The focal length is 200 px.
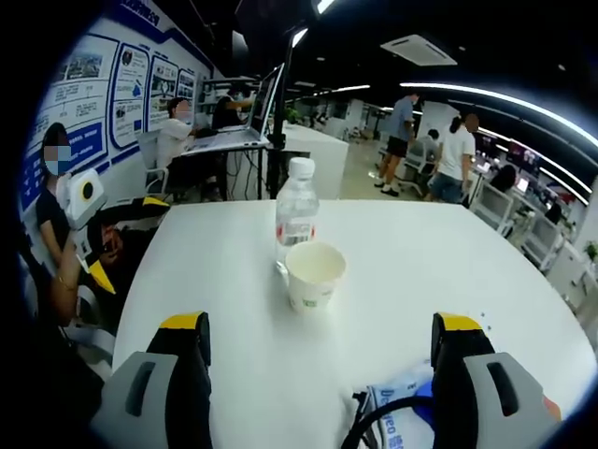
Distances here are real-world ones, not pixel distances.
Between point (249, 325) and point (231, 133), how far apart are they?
768mm

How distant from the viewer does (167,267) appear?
0.269 meters

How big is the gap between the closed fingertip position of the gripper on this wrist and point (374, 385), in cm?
12.9

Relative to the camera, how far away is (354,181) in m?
3.184

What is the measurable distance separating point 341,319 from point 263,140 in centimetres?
53.3

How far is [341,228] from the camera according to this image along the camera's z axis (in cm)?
46.3

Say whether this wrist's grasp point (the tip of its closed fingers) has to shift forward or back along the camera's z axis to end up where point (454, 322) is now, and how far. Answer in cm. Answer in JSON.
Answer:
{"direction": "back", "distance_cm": 5.4}

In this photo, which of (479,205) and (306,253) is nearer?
(306,253)

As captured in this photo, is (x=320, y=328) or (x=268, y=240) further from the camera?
(x=268, y=240)

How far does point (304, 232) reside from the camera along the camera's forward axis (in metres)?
0.263

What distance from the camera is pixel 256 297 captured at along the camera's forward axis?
267 millimetres

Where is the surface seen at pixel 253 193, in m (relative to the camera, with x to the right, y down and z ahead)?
(-0.630, -0.339, 1.832)

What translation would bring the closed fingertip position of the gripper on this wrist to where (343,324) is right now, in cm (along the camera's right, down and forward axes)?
(2.3, 7.8, 12.4)

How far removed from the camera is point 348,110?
15.114 ft

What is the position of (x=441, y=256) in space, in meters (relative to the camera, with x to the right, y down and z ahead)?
(0.304, 0.071, 0.418)

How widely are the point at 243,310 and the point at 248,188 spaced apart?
5.647ft

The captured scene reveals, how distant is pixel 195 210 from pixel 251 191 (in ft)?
4.773

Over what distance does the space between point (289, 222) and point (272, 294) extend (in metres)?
0.114

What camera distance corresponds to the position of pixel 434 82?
2859mm

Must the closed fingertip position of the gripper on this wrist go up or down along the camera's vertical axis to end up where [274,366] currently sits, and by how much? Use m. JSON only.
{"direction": "down", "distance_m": 0.106}

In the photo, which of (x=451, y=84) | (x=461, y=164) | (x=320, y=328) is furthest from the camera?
(x=451, y=84)

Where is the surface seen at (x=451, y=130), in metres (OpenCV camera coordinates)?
(1.401, -1.025, 1.543)

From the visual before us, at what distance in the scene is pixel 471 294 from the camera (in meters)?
0.313

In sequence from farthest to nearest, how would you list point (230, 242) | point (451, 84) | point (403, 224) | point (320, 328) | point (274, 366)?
point (451, 84) > point (403, 224) > point (230, 242) > point (320, 328) > point (274, 366)

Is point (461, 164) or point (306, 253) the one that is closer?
point (306, 253)

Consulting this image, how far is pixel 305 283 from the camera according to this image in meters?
0.203

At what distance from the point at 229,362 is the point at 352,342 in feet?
0.522
